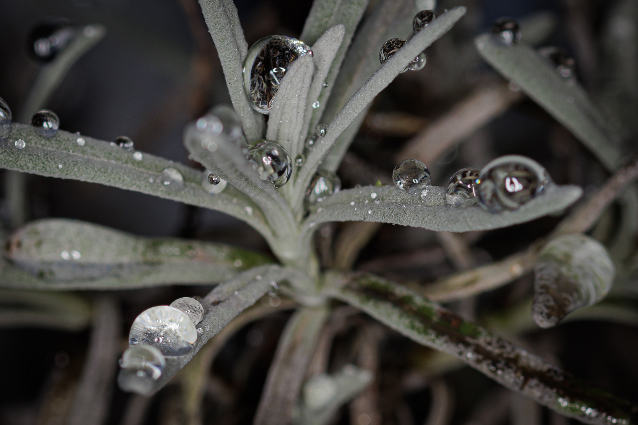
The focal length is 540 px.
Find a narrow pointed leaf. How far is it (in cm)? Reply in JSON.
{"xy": [553, 95], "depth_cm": 3.5}
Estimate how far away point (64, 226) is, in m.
0.033
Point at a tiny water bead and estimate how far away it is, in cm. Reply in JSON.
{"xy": [269, 68], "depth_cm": 2.7}
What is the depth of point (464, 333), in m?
0.029
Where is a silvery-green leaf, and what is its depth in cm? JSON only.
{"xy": [375, 88], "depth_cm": 2.5}
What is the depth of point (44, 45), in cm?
4.1
